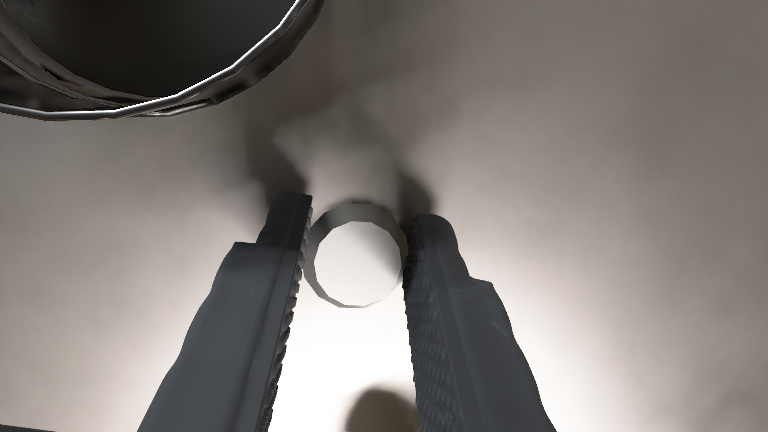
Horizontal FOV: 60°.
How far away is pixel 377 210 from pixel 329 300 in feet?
0.106

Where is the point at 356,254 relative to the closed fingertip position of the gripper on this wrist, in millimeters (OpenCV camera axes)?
(-1, 5, -3)

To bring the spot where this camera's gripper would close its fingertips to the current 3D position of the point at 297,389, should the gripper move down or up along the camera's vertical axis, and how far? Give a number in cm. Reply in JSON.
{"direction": "down", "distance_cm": 5.0}

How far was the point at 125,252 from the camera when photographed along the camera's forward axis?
0.204 metres

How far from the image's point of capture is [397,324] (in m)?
0.220

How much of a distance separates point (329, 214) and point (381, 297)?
0.030 meters

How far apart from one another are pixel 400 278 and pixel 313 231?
1.24 inches

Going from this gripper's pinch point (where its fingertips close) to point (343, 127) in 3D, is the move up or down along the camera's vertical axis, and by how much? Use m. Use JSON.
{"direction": "up", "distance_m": 0.035}

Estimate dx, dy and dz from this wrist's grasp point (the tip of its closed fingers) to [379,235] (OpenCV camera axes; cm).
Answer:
(0.6, -0.1, -0.4)

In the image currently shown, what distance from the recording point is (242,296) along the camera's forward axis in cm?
13.3

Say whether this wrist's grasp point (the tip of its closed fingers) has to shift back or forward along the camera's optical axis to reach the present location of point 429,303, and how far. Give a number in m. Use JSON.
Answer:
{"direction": "back", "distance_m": 0.051}

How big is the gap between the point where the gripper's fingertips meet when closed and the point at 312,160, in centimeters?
2.8

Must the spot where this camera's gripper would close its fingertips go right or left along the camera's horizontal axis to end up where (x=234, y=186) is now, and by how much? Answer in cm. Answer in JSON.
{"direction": "left", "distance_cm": 3.8}

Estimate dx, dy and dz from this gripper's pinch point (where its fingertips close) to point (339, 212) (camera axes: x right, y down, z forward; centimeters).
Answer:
(-0.6, -0.8, 0.0)

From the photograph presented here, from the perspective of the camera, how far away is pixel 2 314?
20.3cm

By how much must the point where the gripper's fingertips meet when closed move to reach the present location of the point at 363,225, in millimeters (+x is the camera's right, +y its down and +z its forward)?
(2, -4, -5)

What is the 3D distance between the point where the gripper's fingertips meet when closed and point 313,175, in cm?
2.4

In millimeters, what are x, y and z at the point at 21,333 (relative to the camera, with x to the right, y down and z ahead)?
(-111, 36, 205)

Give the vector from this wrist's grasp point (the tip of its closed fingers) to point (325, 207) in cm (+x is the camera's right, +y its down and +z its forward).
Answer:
(-1.1, -1.0, 0.2)

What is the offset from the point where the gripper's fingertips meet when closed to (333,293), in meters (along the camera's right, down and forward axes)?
(-0.008, 0.017, -0.002)
